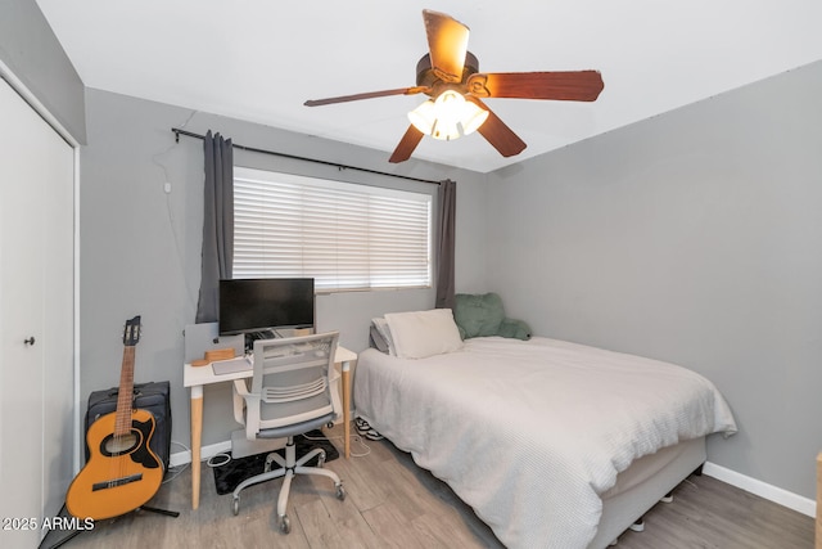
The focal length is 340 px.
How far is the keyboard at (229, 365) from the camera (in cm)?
210.5
